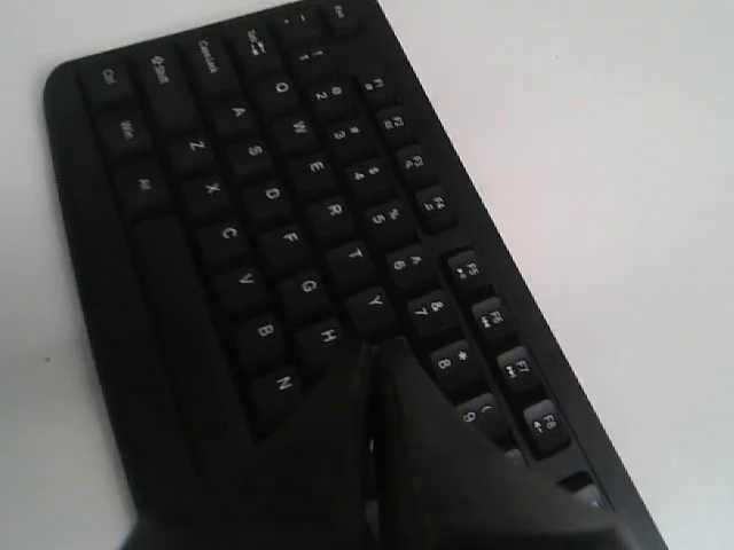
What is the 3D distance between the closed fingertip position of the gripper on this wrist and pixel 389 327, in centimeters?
7.3

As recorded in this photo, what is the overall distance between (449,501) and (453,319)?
0.138 m

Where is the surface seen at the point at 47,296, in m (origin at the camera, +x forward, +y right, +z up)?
(0.203, -0.113, -0.016)

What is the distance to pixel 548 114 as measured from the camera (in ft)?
0.837

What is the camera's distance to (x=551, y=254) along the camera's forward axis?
0.757 feet

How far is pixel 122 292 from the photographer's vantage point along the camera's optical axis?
191 mm

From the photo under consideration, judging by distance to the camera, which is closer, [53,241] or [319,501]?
[319,501]

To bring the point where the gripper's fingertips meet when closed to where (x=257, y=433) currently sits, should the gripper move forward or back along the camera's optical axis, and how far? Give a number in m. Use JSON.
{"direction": "forward", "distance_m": 0.057}

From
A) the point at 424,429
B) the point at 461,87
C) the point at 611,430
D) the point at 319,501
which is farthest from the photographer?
the point at 461,87

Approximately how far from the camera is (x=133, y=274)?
0.193m

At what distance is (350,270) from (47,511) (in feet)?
0.401

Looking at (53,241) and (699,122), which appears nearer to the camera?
(53,241)

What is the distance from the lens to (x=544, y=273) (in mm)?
228

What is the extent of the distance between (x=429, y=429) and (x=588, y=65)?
0.238m

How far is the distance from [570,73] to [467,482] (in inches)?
9.54

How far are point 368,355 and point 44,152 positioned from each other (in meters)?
0.180

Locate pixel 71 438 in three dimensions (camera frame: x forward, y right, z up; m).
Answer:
(0.187, -0.097, -0.062)

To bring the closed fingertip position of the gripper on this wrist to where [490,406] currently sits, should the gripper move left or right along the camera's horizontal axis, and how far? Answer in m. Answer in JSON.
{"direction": "right", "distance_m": 0.039}

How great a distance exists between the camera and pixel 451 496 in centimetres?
6.0

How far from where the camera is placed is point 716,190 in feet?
0.826

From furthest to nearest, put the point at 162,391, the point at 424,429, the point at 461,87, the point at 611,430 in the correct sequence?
the point at 461,87 > the point at 611,430 > the point at 162,391 > the point at 424,429

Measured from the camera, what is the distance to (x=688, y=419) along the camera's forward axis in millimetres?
214

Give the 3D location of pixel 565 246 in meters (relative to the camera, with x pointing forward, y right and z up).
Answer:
(0.233, 0.082, 0.002)

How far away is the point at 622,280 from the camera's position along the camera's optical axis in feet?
0.756

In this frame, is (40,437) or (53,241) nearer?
(40,437)

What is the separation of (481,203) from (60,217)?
15.8 cm

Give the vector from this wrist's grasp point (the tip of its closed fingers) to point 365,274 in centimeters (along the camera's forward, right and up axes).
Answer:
(7.8, -0.2, 2.6)
